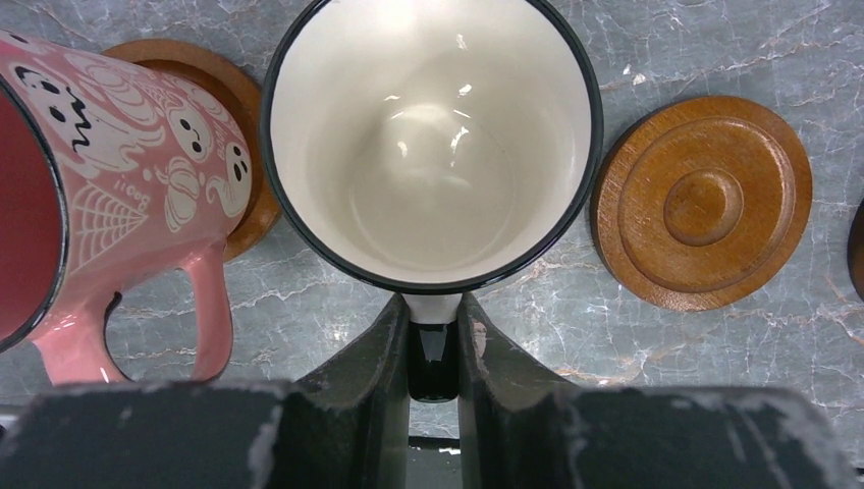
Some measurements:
Would it be wrong to say the pink mug is in the right half of the picture?
yes
Does the pink mug come before or after the image centre in a right-to-left scan?
after
